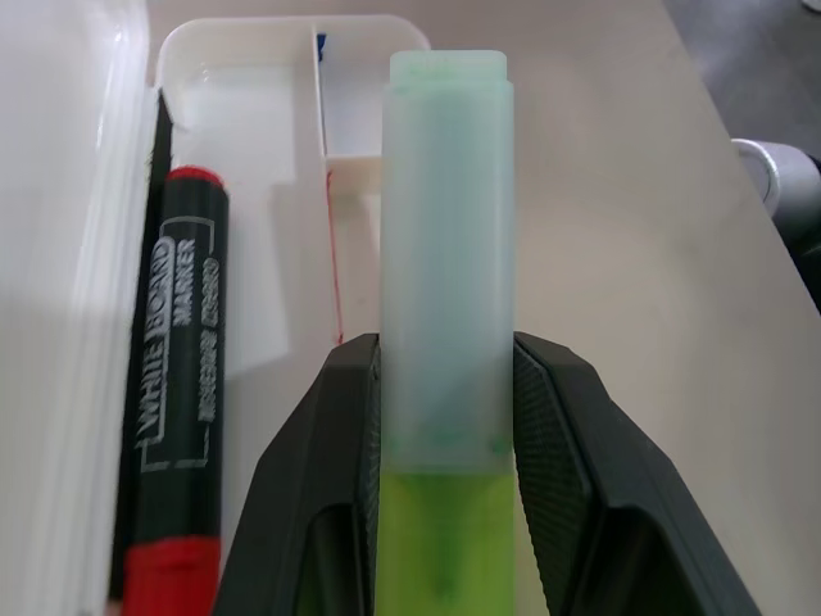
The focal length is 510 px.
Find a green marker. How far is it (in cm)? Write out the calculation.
Position in the image: (445, 243)
Edge pixels: (381, 333), (513, 333)
Size in pixels = 513 − 381 = 132 px
Real size ≈ 2.4 cm
Distance = focal length × real size ÷ size in pixels = 510 × 2.4 ÷ 132 = 9.3 cm
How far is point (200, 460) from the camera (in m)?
0.106
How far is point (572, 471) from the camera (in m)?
0.062
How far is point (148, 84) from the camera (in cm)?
16.2
